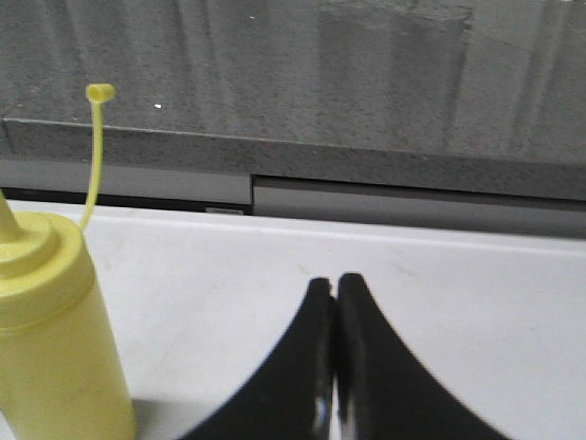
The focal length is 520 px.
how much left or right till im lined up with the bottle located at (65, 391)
5.5 in to the left.
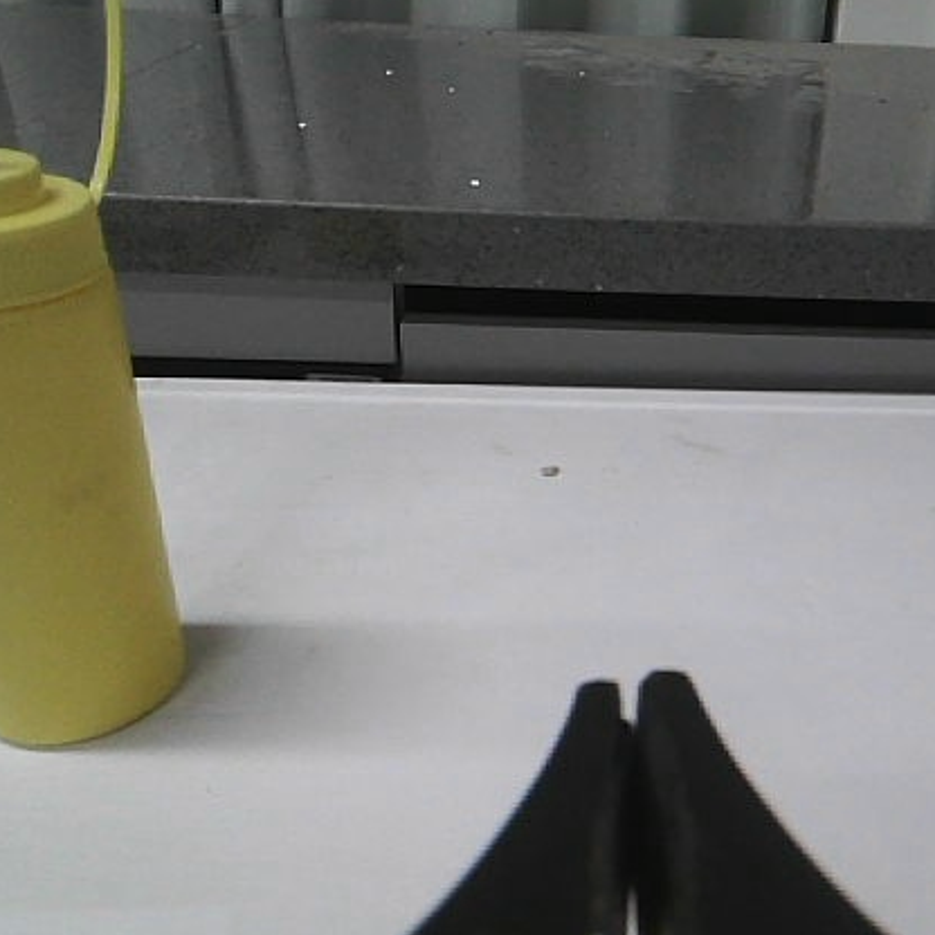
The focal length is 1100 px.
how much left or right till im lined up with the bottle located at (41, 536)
6.6 in to the left.
